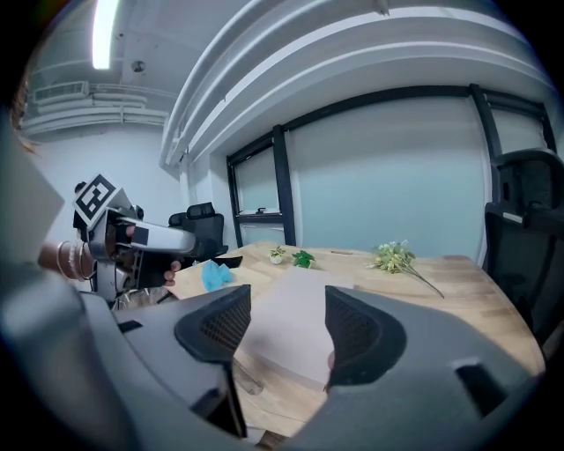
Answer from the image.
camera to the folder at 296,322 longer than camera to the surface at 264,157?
Nope.
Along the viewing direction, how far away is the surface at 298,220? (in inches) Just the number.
49.8
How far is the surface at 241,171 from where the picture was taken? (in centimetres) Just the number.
163.3
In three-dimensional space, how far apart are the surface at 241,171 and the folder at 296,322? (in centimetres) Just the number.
174.0
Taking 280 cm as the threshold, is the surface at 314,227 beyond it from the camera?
Nope.
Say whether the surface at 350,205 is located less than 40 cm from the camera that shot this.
Nope.
